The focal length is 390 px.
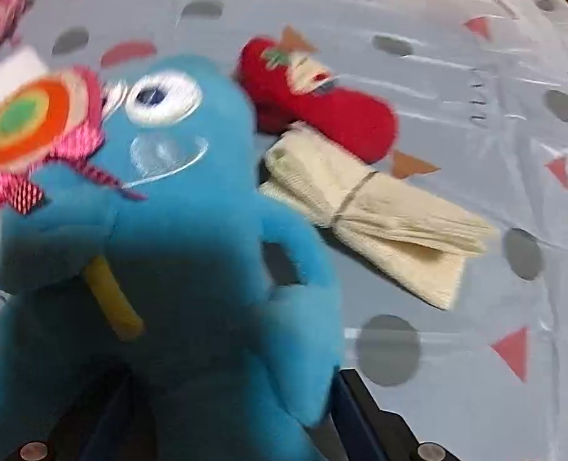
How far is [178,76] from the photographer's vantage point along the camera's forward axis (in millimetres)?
128

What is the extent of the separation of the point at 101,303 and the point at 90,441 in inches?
1.52

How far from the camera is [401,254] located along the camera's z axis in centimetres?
16.2

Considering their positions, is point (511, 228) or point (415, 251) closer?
point (415, 251)

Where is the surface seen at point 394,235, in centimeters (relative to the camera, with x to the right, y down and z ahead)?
(4.5, 0.1, 15.2)

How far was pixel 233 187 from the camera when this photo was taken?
0.117m

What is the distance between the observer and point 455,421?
0.139 metres

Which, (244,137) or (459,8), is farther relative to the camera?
(459,8)

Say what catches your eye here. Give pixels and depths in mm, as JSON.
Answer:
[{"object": "blue plush monster", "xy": [171, 273], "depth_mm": 100}, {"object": "red sock", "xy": [328, 110], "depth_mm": 177}]

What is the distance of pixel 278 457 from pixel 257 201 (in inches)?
3.12

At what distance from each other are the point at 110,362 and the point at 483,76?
292 mm

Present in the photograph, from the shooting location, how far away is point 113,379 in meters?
0.092

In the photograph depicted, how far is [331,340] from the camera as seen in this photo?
11.3cm

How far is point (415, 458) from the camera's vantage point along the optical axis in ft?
0.234

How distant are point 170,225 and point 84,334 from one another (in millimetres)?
40

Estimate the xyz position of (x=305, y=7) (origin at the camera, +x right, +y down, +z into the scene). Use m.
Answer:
(0.021, -0.170, 0.260)

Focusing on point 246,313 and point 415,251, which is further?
point 415,251

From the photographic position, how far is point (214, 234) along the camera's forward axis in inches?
4.21
